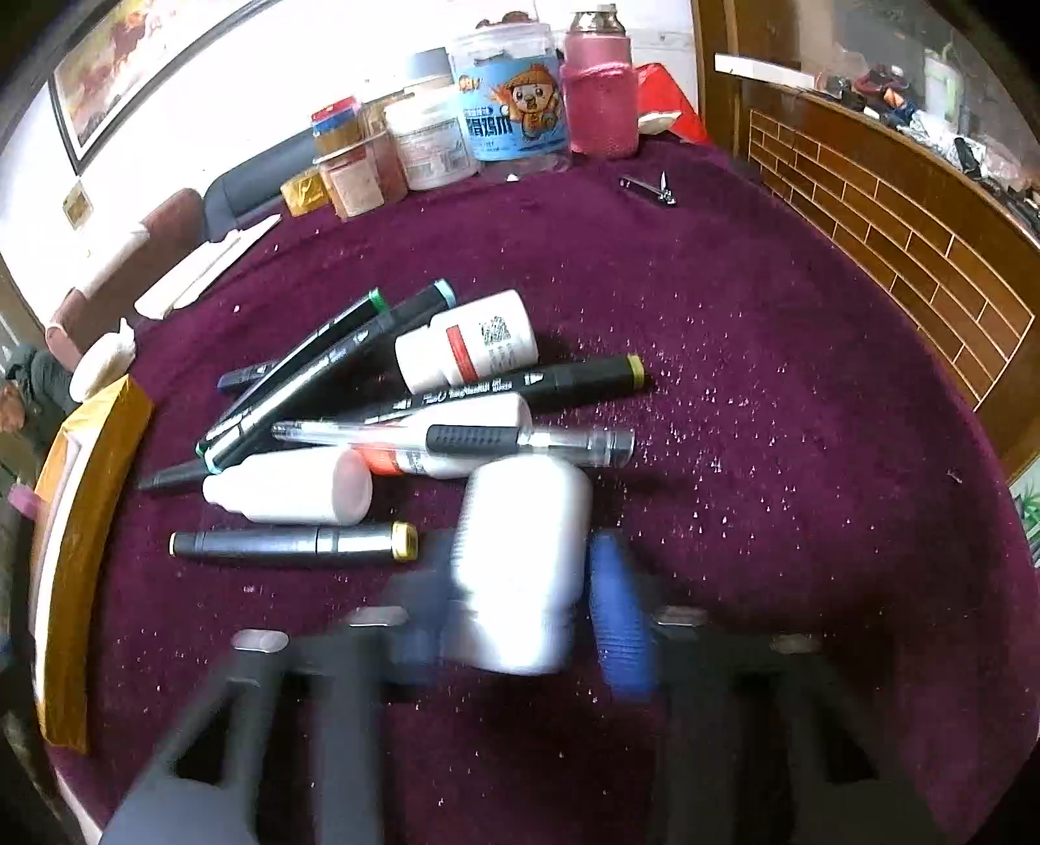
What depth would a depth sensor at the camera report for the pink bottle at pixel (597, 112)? 28.2 cm.
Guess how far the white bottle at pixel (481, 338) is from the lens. Estimated at 15.2 cm.
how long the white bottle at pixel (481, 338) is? I'd put the white bottle at pixel (481, 338) at 5.6 cm.
